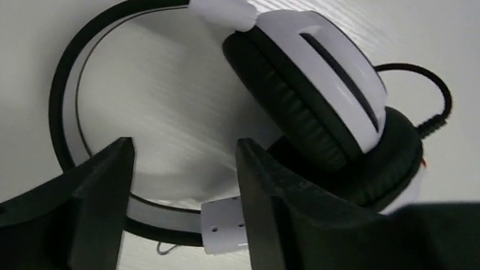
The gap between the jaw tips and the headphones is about 84 mm.
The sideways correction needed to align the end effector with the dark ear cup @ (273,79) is 41 mm right.
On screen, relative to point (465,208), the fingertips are higher.
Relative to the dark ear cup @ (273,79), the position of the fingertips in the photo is lower.
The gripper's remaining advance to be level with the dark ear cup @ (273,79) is 32 mm.
